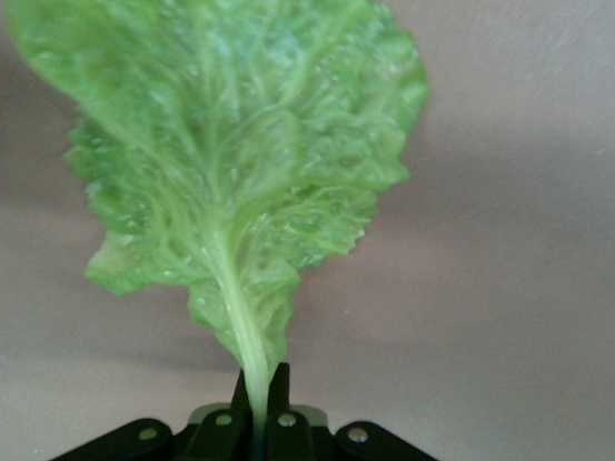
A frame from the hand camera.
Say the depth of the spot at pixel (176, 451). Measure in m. approximately 0.106 meters
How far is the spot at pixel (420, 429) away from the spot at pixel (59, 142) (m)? approximately 0.190 meters
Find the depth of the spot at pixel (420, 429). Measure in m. approximately 0.198 meters
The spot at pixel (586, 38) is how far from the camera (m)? approximately 0.131 meters
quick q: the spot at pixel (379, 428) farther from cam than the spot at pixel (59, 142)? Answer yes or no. no
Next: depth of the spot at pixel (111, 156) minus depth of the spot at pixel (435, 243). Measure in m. approximately -0.025 meters
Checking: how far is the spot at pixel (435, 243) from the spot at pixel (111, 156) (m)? approximately 0.115 meters
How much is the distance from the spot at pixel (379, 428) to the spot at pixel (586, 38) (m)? approximately 0.129 meters
